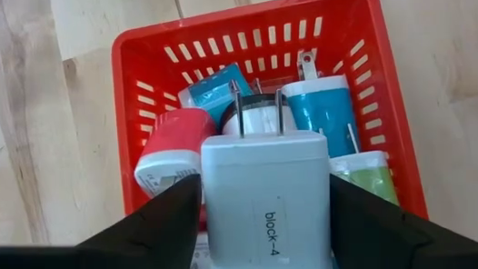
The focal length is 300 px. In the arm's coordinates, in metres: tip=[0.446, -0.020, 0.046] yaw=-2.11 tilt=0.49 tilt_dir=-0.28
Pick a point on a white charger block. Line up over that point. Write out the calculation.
White charger block: at (266, 197)
Spot straight below the gripper: (263, 184)
Gap right in the picture ≈ 0.002 m
Gap up in the picture ≈ -0.002 m
Picture right, in the arm's axes = (cos(yaw), sin(yaw)) = (cos(-2.11), sin(-2.11)) = (-0.513, -0.858)
Picture up, in the arm's axes = (-sin(yaw), cos(yaw)) = (0.858, -0.513)
Move = gap right × picture right + gap up × picture up = 0.002 × (-0.513, -0.858) + (-0.002) × (0.858, -0.513) = (-0.003, -0.001) m
Target = tip + move = (0.446, -0.020) + (-0.003, -0.001) = (0.443, -0.021) m
Distance to move = √((-0.003)² + (-0.001)²) = 0.003 m
Lined up before moving (within 0.02 m)? 0.003 < 0.02, so yes
